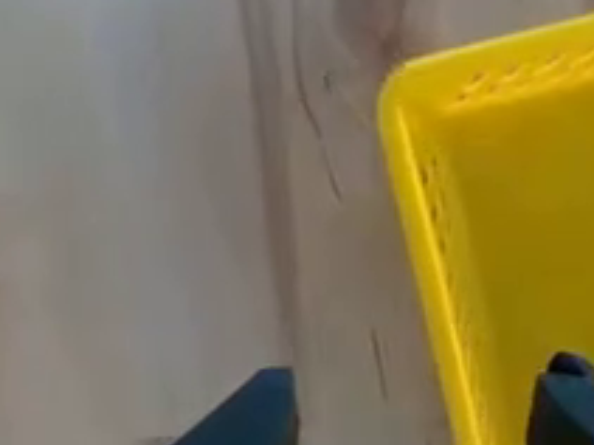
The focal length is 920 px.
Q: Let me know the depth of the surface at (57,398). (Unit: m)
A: It's roughly 0.227 m from the lens.
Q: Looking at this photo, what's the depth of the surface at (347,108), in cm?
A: Somewhere near 21.6 cm.
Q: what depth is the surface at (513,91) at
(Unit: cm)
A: Depth: 21.0 cm.
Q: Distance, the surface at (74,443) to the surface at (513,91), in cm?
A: About 13.7 cm apart.
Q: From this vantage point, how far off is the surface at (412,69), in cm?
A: Roughly 16.1 cm from the viewpoint.
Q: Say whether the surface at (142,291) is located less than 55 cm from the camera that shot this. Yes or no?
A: Yes
